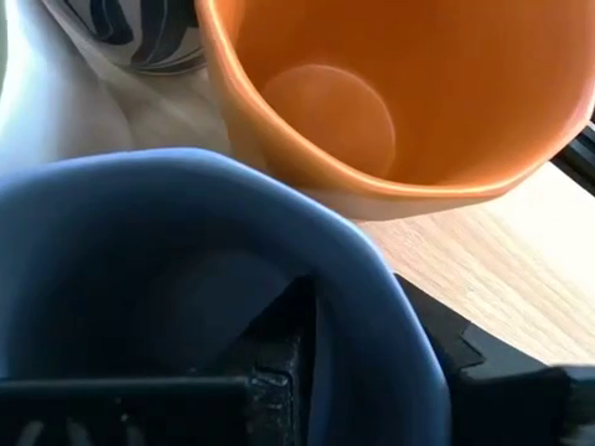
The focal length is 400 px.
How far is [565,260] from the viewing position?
0.18 metres

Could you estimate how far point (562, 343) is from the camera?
178 millimetres

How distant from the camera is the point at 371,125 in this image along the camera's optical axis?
167mm

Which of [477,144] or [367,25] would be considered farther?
[367,25]

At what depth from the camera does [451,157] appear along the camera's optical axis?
125mm

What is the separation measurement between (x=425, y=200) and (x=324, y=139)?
3.78 inches

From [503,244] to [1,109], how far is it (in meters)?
0.18

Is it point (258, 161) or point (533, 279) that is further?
point (533, 279)

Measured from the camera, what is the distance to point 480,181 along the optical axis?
0.260 ft

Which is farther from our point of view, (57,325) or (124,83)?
(124,83)

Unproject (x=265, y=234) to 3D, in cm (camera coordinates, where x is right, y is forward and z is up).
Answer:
(-0.7, 9.1, -0.3)

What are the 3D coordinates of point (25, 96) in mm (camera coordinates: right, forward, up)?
(-49, 74, 23)

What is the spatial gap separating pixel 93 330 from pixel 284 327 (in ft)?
0.23

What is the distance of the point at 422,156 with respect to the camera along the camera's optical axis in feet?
0.48

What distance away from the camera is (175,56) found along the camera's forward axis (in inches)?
5.71

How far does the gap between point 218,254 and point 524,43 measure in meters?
0.10

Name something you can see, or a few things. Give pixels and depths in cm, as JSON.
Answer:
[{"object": "orange mug", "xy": [404, 92], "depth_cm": 15.4}]

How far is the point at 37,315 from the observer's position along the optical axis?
84 millimetres
